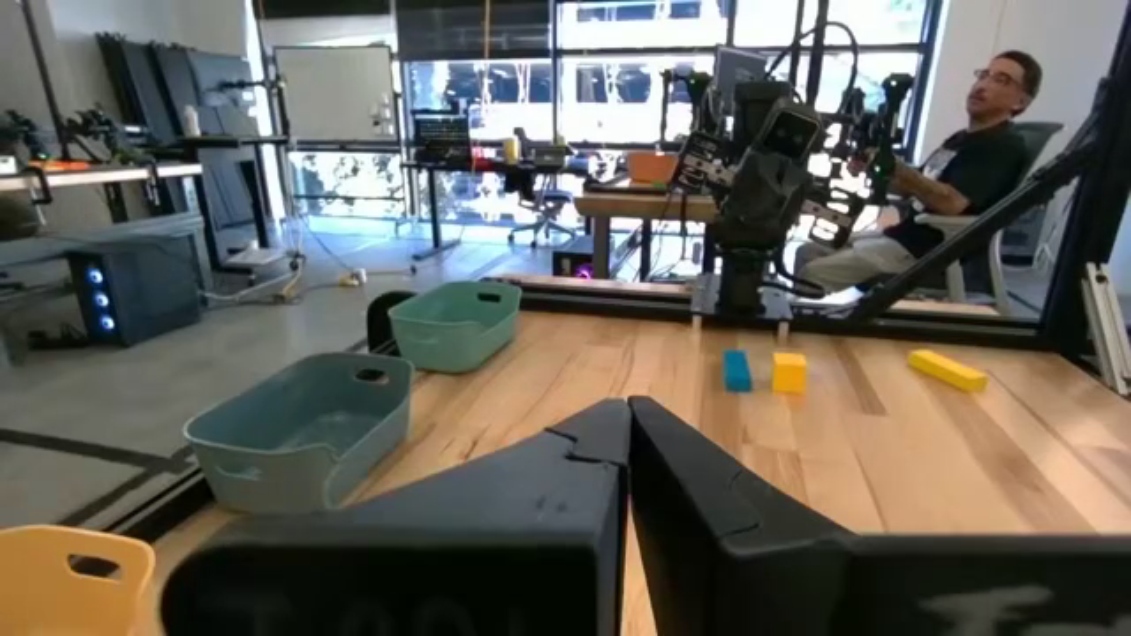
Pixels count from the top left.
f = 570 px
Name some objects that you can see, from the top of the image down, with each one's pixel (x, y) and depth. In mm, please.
- whiteboard: [340, 94]; 4141 mm
- office chair: [548, 204]; 4706 mm
- black computer tower: [575, 258]; 2858 mm
- black computer tower: [131, 292]; 2919 mm
- green plastic basket: [453, 327]; 572 mm
- yellow block: [932, 363]; 599 mm
- yellow block: [789, 375]; 555 mm
- blue block: [737, 377]; 563 mm

